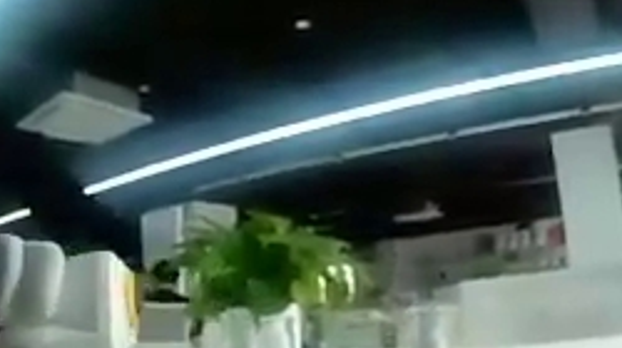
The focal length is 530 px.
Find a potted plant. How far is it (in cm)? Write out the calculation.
Location: (264, 267)
Edges: (193, 233), (299, 312)
Apparent span = √((299 - 193)² + (312 - 233)²) = 132 px
True span ≈ 25.6 cm
Depth = focal length × true span / apparent span = 530 × 25.6 / 132 = 102.8 cm
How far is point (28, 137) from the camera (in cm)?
399.2
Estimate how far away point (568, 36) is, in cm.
331.9
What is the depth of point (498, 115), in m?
4.69
